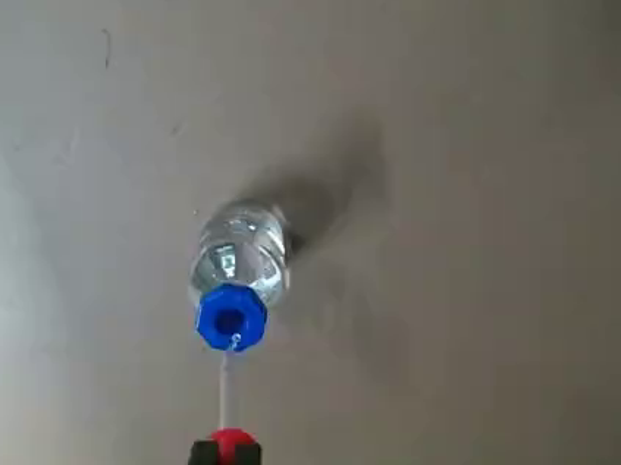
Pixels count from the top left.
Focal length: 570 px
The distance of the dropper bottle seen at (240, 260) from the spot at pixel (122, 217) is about 103 mm.
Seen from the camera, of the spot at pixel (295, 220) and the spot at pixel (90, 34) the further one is the spot at pixel (295, 220).
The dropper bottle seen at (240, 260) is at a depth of 310 mm.
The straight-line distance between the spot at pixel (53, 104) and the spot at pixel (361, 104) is 186 mm.
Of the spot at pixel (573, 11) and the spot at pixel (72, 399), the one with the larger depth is the spot at pixel (72, 399).
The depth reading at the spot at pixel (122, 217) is 364 mm.
